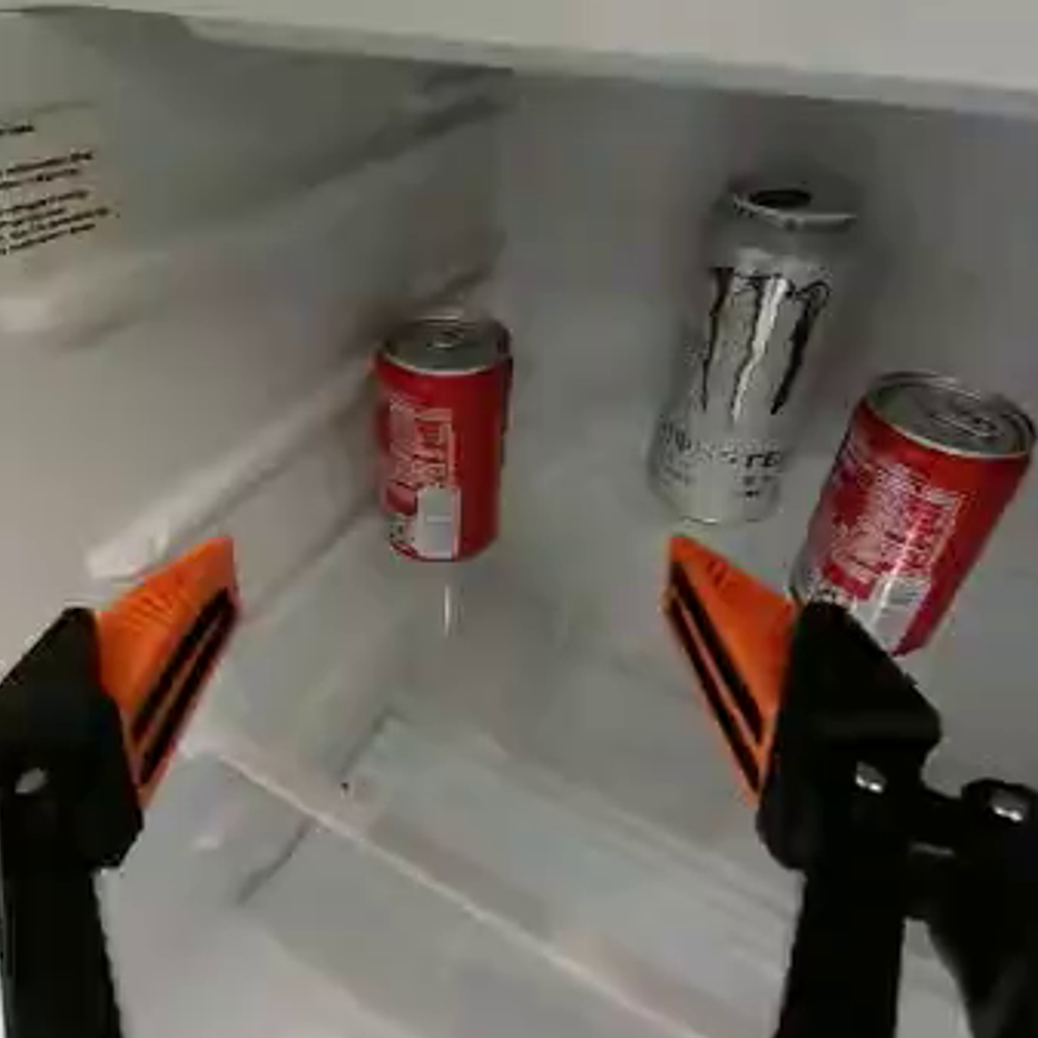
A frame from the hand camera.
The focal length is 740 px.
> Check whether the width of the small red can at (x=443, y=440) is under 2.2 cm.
No.
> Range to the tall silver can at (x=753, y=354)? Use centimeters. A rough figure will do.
About 30 cm.
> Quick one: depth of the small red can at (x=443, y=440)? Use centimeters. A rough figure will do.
About 29 cm.
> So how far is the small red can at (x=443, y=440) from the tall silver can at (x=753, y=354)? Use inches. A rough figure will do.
Somewhere around 5 in.
